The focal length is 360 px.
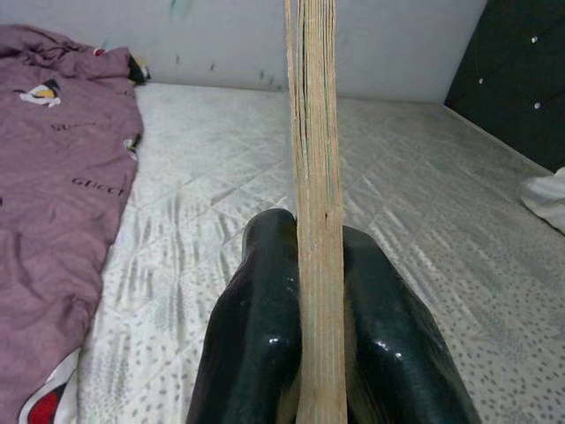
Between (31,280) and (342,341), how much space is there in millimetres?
556

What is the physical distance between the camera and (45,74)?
990mm

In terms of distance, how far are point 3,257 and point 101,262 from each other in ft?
0.424

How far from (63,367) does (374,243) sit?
0.446 metres

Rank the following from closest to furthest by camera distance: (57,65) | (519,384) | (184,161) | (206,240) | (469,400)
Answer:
(469,400)
(519,384)
(206,240)
(184,161)
(57,65)

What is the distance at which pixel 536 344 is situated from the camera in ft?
1.897

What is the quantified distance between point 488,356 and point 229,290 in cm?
61.0

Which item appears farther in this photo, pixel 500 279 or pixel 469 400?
pixel 500 279

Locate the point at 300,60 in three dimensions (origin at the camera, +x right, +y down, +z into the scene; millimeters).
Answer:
(3, -31, 75)

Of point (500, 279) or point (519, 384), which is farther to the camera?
point (500, 279)

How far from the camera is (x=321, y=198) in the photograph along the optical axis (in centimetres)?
6.6

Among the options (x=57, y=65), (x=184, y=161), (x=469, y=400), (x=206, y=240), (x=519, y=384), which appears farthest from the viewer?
(x=57, y=65)

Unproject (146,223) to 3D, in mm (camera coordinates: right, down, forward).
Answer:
(-257, 23, 658)

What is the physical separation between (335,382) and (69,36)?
137.6 centimetres

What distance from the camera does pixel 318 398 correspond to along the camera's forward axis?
0.063 m

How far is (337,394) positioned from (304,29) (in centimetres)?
7.2

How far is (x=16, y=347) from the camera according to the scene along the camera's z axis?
0.402m

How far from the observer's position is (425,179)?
0.986 meters

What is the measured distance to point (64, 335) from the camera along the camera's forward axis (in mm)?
420

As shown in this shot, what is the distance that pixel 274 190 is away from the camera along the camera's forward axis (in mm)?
812

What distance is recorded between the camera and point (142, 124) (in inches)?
36.72

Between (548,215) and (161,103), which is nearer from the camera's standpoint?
(548,215)

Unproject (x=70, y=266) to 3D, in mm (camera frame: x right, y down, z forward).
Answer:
(-313, 81, 517)
